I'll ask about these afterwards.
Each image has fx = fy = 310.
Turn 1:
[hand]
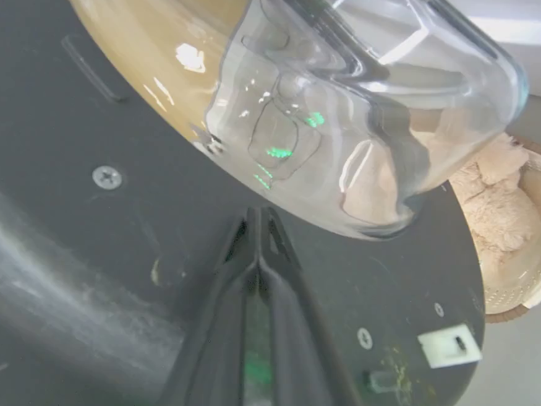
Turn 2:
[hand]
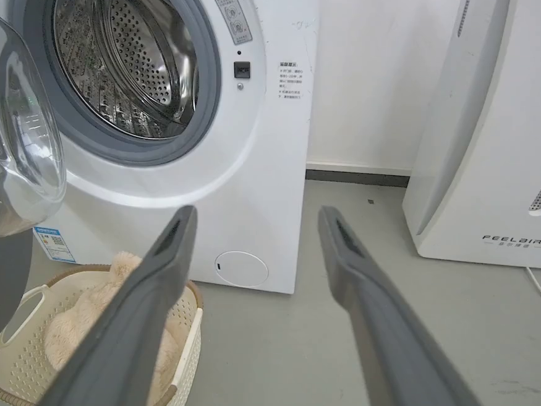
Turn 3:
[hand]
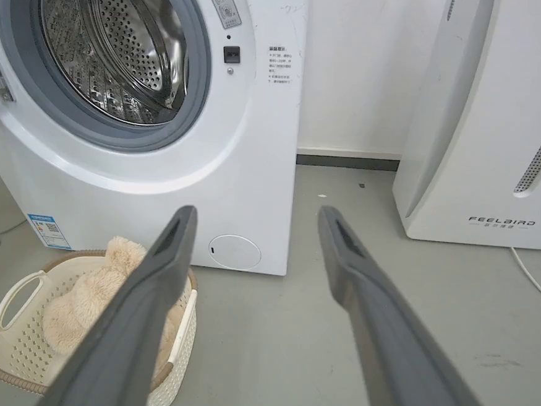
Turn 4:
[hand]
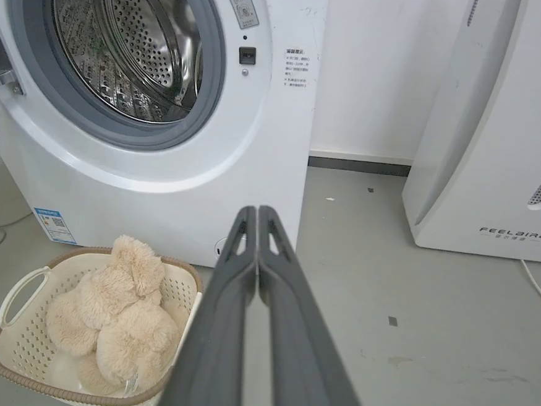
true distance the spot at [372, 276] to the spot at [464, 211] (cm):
24.3
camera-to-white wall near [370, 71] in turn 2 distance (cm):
82.5
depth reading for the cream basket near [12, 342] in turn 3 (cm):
44.5
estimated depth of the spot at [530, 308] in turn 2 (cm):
66.2
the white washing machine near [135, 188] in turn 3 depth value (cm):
56.9
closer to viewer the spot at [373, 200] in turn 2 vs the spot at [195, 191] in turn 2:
spot at [195, 191] in turn 2
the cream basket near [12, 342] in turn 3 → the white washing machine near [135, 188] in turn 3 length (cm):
31.5
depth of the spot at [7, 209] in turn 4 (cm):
86.2
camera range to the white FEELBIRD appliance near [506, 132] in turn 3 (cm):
56.6
